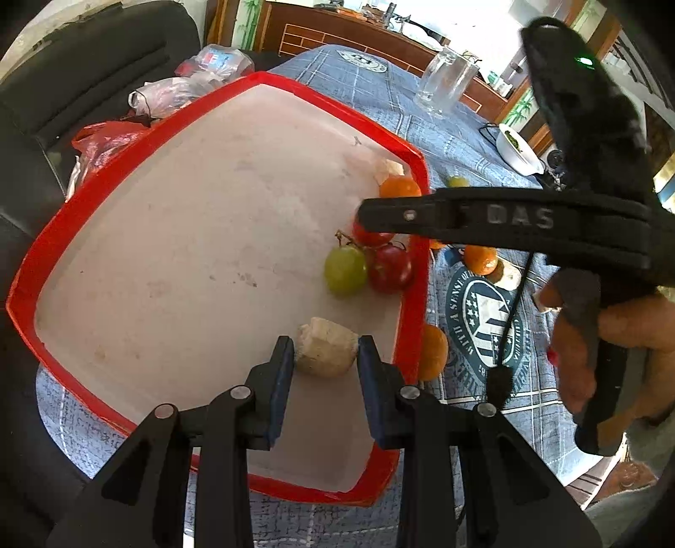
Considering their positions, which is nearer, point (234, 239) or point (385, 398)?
point (385, 398)

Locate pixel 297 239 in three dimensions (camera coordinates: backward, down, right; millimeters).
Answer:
(-162, -24, -17)

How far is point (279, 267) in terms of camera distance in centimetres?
14.8

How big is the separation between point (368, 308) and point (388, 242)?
0.171ft

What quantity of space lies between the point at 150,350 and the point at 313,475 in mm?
100

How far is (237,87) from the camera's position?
0.615 feet

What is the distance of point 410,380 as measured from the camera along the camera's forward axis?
11.9 centimetres

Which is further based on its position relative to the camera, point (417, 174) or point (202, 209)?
point (417, 174)

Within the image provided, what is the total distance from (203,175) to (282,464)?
181 mm

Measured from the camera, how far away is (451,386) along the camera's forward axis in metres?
0.155

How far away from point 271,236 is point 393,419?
0.403 feet

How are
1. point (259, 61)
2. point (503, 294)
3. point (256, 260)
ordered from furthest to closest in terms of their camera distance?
point (259, 61)
point (503, 294)
point (256, 260)

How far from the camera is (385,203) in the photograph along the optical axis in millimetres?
126

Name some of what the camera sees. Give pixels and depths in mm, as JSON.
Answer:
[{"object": "pale fruit chunk", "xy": [326, 351], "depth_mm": 110}]

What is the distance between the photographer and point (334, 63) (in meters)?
0.382

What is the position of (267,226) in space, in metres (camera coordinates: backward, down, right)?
(-0.158, -0.031, -0.036)

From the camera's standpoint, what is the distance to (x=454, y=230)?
7.5 cm

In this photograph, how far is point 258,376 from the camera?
0.284ft
